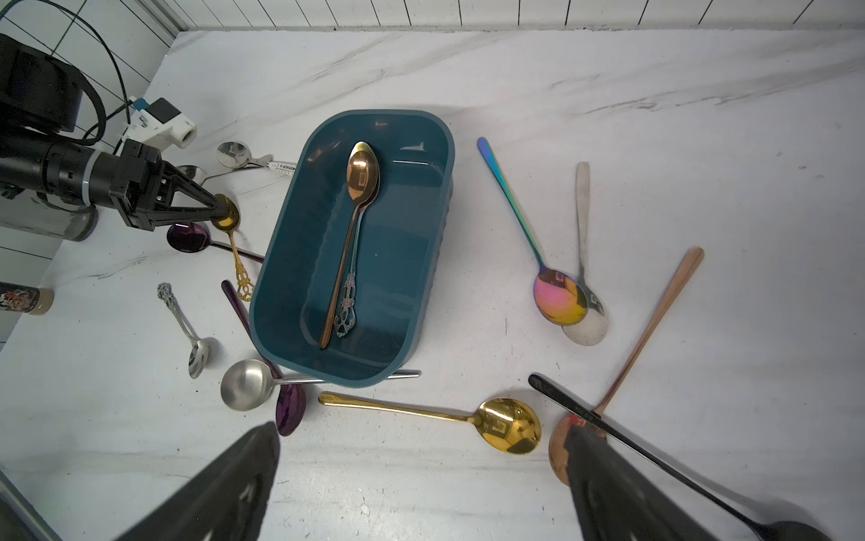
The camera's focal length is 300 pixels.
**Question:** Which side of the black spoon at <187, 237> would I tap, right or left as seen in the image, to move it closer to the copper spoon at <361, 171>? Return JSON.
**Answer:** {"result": "left"}

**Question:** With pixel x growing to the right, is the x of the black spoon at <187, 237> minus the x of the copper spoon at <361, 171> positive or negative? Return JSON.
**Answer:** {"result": "negative"}

